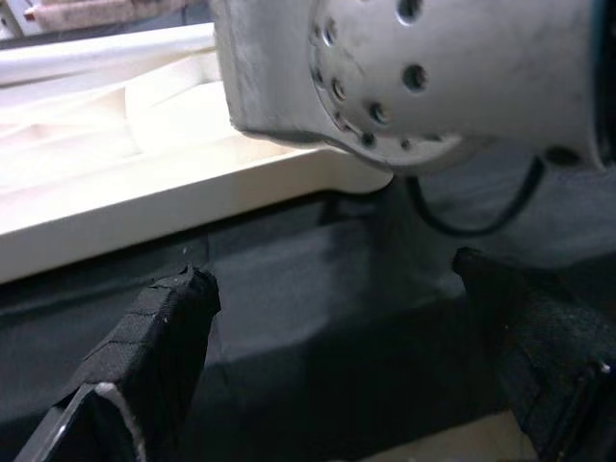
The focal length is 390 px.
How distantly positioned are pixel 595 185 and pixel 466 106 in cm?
21.0

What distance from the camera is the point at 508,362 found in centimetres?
7.9

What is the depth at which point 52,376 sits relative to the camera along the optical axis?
0.17 m

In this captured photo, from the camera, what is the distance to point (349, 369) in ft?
0.60

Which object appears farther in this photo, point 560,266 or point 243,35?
point 560,266

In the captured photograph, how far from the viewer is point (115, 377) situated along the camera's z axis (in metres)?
0.06

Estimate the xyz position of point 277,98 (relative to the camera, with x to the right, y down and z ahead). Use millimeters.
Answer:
(-12, -43, 127)

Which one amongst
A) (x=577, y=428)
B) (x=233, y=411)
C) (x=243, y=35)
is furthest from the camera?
(x=233, y=411)

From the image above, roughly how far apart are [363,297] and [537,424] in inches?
4.77

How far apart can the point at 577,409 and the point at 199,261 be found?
19.1 cm

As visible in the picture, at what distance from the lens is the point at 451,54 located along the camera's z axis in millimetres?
74

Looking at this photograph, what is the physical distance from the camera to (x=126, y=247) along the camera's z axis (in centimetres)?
23.6

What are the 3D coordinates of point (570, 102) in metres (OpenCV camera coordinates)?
(0.042, -0.021, 0.063)

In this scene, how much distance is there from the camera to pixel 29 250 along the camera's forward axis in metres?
0.22

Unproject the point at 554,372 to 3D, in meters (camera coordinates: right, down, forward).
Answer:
(0.041, 0.024, 0.066)

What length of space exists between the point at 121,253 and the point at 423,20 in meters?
0.21

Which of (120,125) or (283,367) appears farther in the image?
(120,125)

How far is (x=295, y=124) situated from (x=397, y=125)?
0.05 meters

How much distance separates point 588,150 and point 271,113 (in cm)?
9.3

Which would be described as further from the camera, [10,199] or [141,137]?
[141,137]

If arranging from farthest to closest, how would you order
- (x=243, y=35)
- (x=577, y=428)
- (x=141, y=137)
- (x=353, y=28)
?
(x=141, y=137) > (x=243, y=35) > (x=353, y=28) > (x=577, y=428)

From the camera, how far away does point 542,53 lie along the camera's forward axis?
0.208 feet

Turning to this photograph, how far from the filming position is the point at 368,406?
19.5 centimetres
